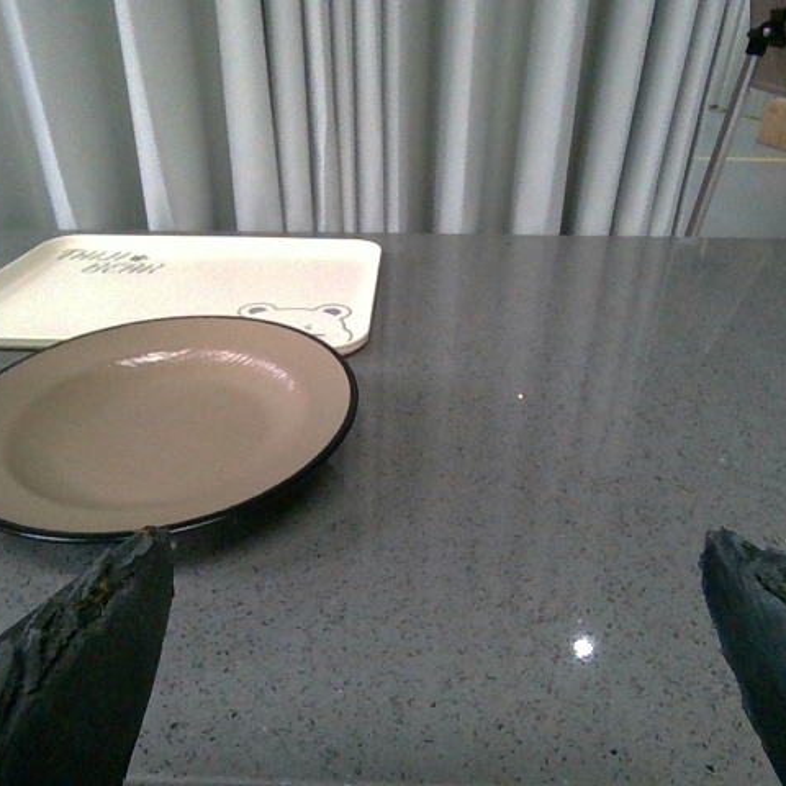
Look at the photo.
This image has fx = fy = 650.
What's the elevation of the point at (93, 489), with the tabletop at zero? ~2.0 cm
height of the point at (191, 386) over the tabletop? ~2.4 cm
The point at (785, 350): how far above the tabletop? ~0.0 cm
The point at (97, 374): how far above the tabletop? ~3.4 cm
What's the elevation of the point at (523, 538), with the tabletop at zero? ~0.0 cm
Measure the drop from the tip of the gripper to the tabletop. ~16.3 cm
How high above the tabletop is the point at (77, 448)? ~2.2 cm
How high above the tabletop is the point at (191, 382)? ~2.5 cm
